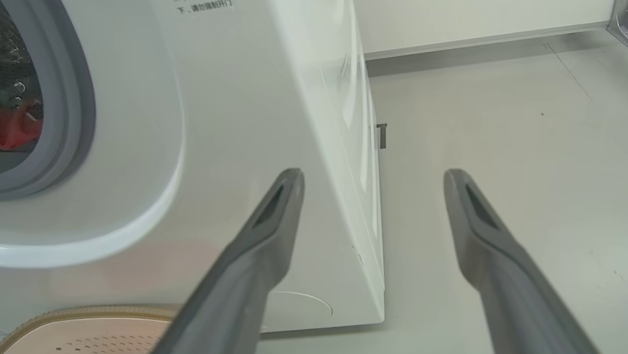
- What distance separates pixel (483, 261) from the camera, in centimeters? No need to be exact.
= 7
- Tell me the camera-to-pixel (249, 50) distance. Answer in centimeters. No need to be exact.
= 18
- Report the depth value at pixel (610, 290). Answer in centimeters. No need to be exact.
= 39
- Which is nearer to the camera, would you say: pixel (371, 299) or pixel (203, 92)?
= pixel (203, 92)
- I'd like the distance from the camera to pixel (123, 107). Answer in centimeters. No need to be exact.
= 24
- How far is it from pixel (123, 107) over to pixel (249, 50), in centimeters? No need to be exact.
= 10
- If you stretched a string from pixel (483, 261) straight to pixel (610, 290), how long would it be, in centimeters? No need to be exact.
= 46
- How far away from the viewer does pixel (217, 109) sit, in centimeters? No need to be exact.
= 21
